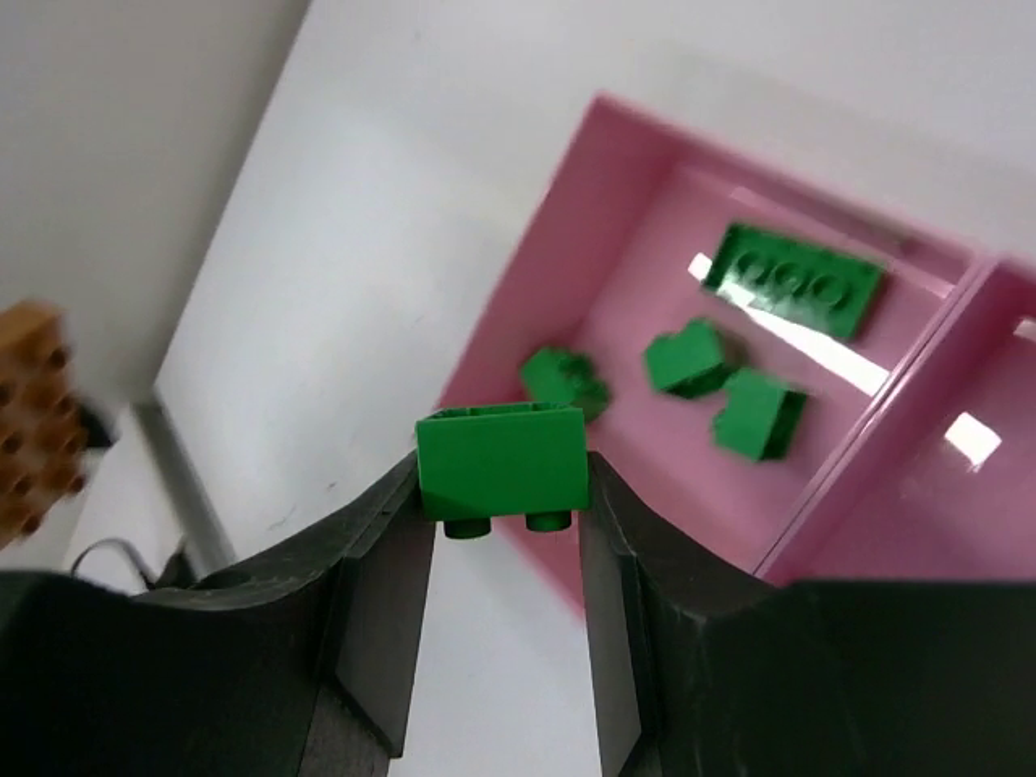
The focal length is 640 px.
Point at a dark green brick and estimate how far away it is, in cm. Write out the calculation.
Position in the image: (504, 462)
Edge pixels: (420, 476), (586, 462)
Size in the image = sqrt((586 - 420)^2 + (476 - 462)^2) = 167 px
Real size ≈ 3.2 cm
Depth = focal length * real size / size in the image = 640 * 3.2 / 167 = 12.3 cm
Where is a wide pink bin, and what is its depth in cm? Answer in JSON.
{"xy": [559, 212], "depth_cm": 27.2}
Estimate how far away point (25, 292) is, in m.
0.54
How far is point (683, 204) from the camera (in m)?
0.30
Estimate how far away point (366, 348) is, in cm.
43.5
